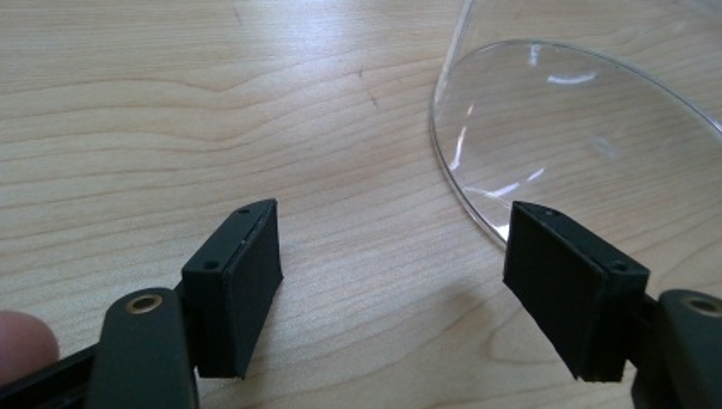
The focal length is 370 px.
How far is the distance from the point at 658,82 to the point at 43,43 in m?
0.28

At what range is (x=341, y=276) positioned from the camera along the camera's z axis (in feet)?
0.36

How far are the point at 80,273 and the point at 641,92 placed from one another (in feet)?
0.79

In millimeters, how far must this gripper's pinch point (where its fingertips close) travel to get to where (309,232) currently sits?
26

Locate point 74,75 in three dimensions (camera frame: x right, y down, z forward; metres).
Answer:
(-0.106, -0.048, 0.135)

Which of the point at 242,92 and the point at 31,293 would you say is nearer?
the point at 31,293

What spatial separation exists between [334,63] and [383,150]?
1.97 inches

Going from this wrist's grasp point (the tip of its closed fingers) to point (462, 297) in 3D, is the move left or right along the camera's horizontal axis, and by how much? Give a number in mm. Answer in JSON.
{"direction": "right", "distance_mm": 21}

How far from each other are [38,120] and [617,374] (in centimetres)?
17.5

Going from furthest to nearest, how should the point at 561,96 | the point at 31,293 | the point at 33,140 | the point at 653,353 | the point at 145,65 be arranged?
the point at 561,96, the point at 145,65, the point at 33,140, the point at 31,293, the point at 653,353

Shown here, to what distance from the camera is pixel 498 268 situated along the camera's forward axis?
119 mm

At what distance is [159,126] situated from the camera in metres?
0.13

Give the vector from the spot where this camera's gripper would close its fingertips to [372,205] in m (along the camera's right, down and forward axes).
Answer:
(-0.006, -0.007, 0.011)

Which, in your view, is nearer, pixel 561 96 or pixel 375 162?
pixel 375 162

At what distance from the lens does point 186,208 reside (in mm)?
114

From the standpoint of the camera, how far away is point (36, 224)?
4.12 inches

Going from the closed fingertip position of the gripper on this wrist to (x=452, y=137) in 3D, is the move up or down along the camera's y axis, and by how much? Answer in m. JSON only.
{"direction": "up", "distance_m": 0.034}

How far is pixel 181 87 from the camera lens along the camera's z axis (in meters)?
0.14

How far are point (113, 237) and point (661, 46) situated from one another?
0.917 ft

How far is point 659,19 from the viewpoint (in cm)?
22.4

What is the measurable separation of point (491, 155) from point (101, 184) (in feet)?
0.45

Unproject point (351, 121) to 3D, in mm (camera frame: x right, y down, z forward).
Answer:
(-4, -32, 143)

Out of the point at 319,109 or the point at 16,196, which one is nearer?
the point at 16,196

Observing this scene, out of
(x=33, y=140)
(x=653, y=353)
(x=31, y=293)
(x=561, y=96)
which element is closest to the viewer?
(x=653, y=353)

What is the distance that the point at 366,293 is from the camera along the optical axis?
10.8cm

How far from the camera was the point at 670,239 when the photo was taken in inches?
5.32

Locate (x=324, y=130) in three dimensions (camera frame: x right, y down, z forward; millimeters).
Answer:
(-14, -28, 139)
